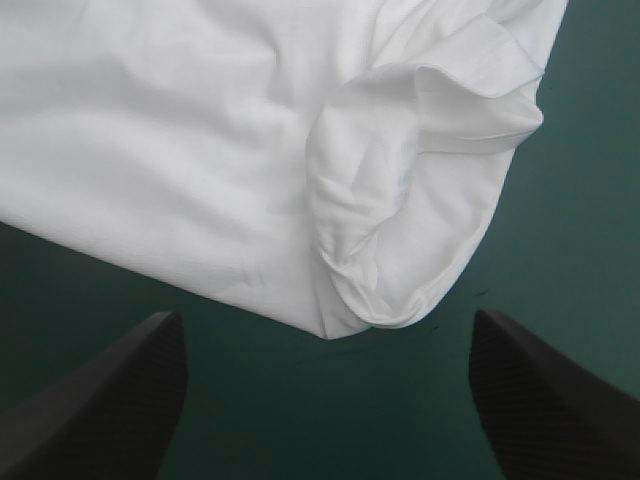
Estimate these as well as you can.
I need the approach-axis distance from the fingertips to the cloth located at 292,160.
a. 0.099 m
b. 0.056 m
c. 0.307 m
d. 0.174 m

d.

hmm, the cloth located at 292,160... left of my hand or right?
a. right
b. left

b.

